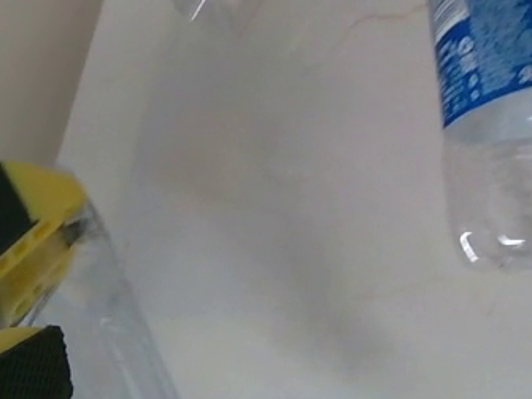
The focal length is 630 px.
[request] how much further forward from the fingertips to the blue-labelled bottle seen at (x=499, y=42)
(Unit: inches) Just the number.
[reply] 6.8
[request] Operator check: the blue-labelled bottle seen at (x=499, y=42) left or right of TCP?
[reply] right
